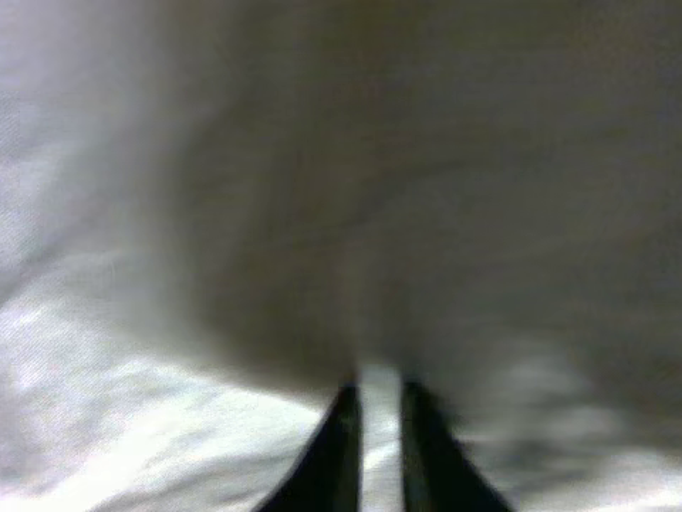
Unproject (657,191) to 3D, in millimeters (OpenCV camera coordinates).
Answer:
(52, -11, 71)

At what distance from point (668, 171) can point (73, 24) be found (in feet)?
0.338

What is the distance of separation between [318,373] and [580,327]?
2.08 inches

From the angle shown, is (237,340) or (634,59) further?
(237,340)

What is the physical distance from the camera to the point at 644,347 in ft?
0.266

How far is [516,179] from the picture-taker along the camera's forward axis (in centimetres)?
7.6

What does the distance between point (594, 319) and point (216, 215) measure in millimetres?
73

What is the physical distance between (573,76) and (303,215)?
5.1 centimetres

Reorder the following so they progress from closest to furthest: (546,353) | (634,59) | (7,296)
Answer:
1. (634,59)
2. (546,353)
3. (7,296)

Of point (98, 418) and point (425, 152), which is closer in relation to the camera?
point (425, 152)

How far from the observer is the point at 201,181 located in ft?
0.289

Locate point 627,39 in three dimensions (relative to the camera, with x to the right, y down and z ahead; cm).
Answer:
(4.3, -3.2, 6.5)

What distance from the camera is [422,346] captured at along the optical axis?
91 mm

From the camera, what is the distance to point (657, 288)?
7.7cm

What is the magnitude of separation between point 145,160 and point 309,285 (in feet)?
0.126

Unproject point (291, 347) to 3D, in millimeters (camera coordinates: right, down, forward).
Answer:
(-10, 19, 97)

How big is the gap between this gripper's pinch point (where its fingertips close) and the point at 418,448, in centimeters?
2.6

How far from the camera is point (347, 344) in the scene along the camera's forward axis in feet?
0.309

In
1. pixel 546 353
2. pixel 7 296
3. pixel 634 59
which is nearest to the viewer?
pixel 634 59

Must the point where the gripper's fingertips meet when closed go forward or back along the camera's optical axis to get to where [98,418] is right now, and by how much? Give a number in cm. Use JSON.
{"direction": "forward", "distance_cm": 2.2}

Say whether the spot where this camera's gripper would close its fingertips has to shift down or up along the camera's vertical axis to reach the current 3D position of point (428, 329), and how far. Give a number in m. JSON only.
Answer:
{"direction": "up", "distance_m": 0.020}

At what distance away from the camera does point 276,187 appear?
85mm

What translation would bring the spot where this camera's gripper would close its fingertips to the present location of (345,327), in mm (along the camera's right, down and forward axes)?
(-7, -20, -2)

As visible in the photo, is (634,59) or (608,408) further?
(608,408)

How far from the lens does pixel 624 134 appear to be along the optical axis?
69mm

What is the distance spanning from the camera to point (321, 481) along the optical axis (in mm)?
62

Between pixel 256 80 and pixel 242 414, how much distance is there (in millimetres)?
71
